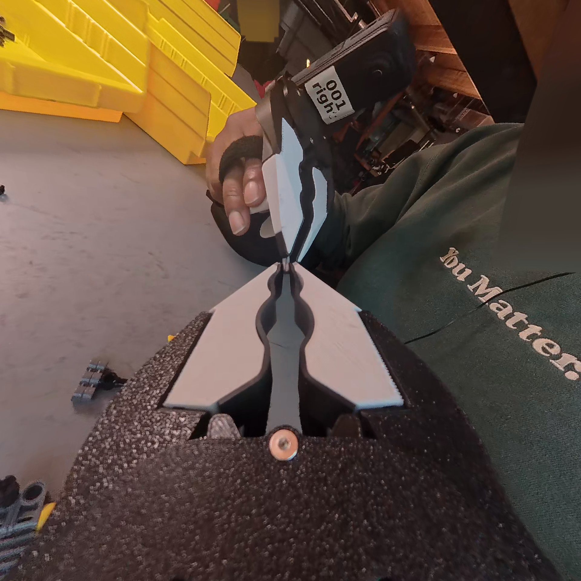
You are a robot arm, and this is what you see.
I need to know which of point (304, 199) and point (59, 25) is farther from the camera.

point (59, 25)

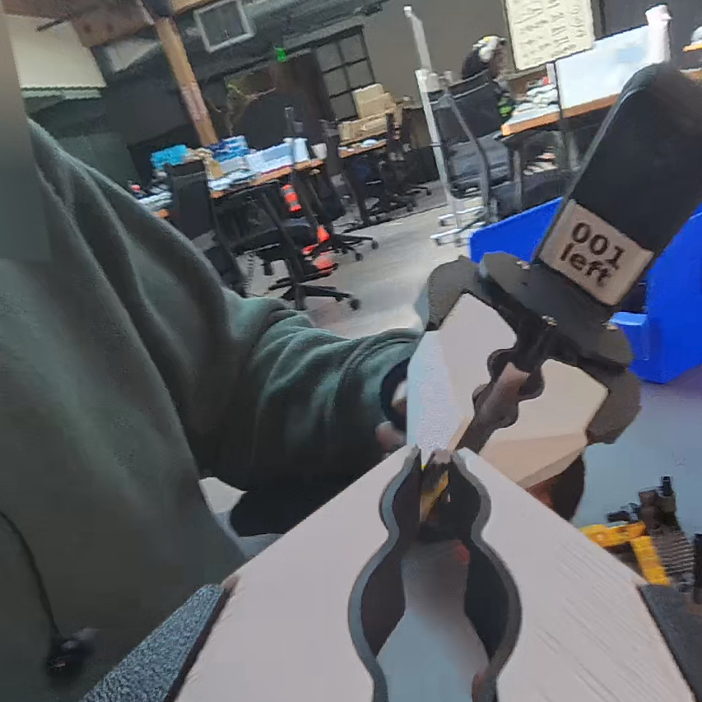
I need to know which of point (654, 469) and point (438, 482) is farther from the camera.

point (654, 469)

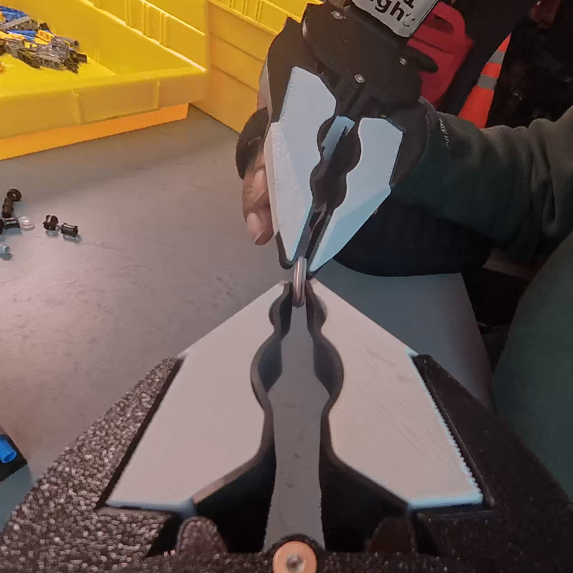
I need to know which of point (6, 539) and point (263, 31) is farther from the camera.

point (263, 31)

